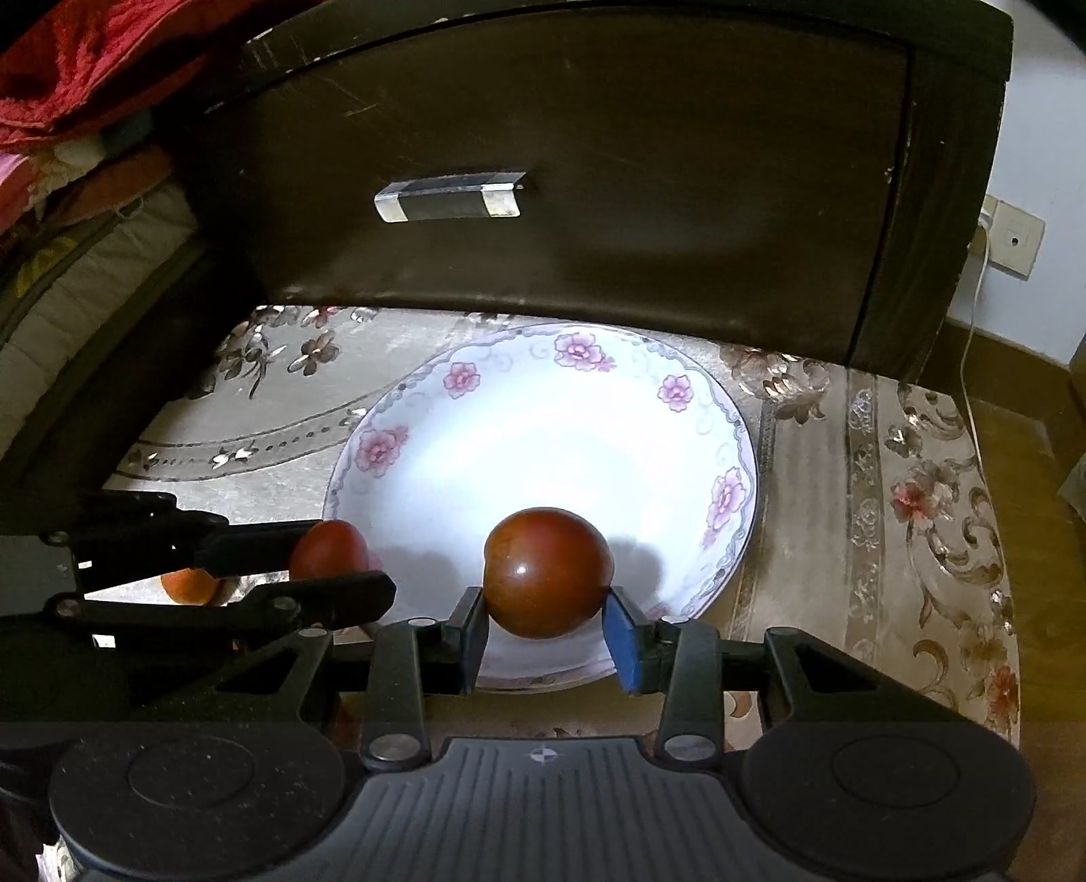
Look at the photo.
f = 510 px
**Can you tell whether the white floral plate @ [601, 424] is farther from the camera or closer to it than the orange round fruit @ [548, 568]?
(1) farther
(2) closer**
(1)

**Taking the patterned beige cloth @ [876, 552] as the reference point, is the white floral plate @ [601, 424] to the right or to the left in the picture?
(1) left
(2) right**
(1)

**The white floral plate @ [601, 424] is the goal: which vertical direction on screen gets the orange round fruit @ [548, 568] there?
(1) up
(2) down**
(1)

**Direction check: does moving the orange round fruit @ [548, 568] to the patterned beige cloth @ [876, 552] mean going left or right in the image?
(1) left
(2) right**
(2)

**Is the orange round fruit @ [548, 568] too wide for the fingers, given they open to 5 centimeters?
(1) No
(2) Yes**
(1)

